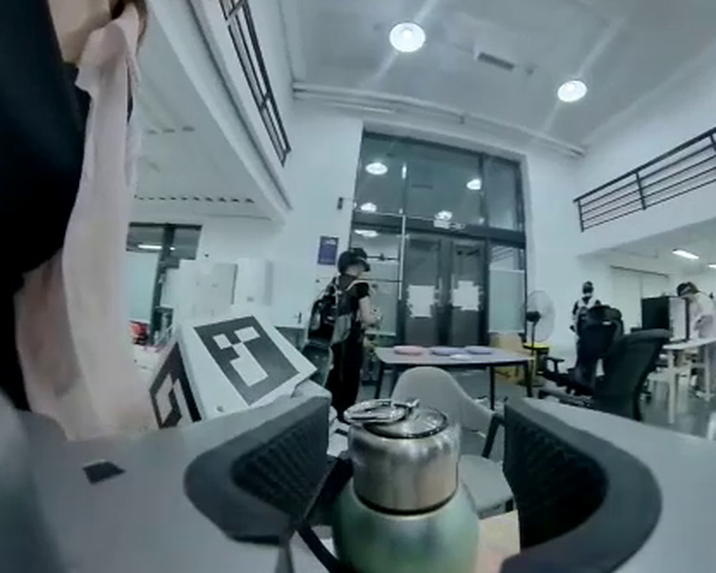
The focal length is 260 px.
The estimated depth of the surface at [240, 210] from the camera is 404 cm.
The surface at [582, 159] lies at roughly 398 cm from the camera.
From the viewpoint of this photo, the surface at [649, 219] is 246 cm away.
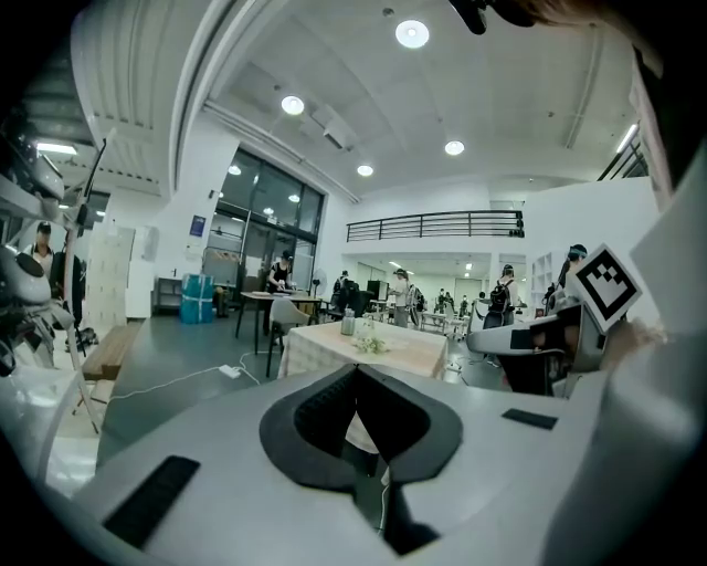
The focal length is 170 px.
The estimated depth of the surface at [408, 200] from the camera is 543 cm.
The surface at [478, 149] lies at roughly 336 cm from the camera.
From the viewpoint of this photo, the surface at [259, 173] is 393 cm away.
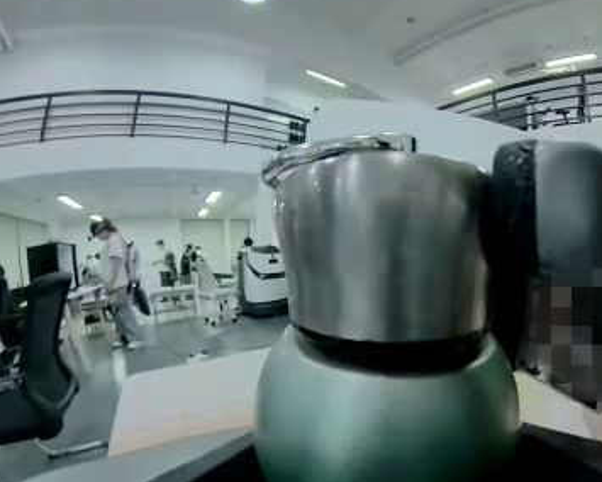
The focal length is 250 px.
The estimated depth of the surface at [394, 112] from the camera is 313 cm.
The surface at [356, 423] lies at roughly 11 cm from the camera.
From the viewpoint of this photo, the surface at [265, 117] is 500 cm away.
